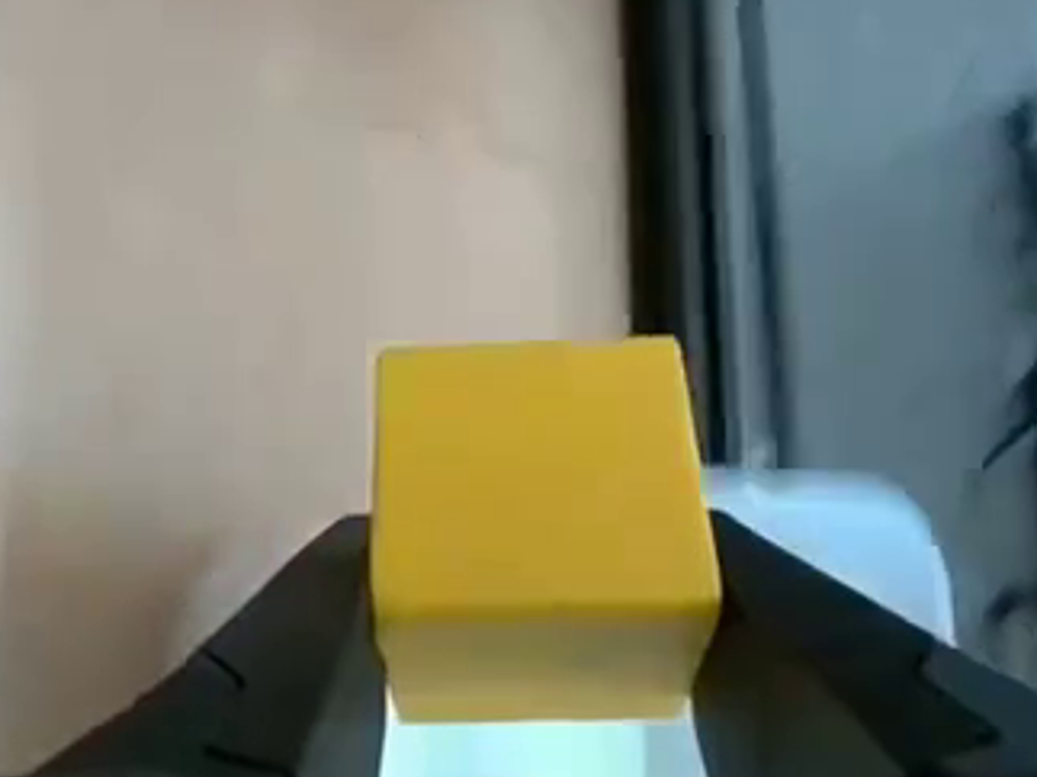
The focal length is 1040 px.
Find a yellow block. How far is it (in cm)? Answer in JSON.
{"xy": [540, 573], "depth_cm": 8.7}
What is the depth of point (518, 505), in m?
0.09
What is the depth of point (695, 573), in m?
0.09
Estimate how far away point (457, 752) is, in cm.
23.1
